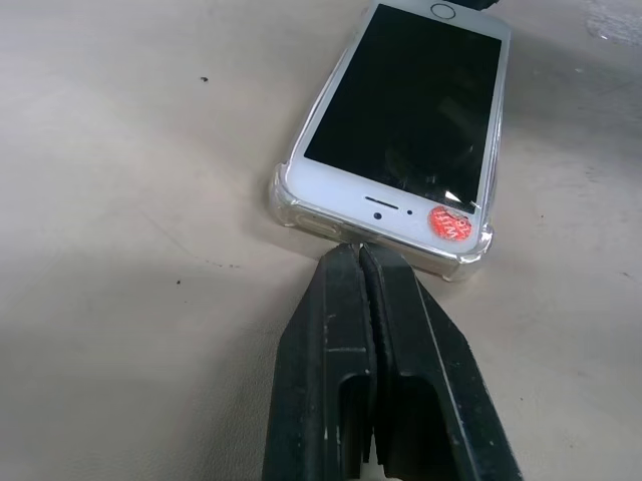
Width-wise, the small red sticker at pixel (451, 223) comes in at twelve millimetres.
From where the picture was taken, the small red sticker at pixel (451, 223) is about one hundred eight millimetres away.
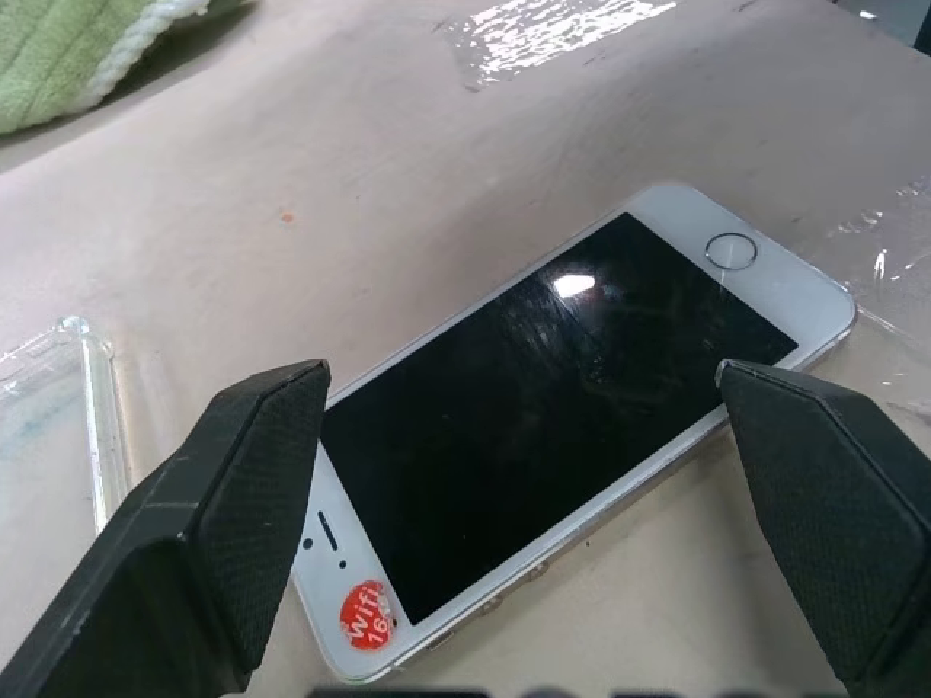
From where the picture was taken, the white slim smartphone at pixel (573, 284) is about one hundred twenty-eight millimetres away.
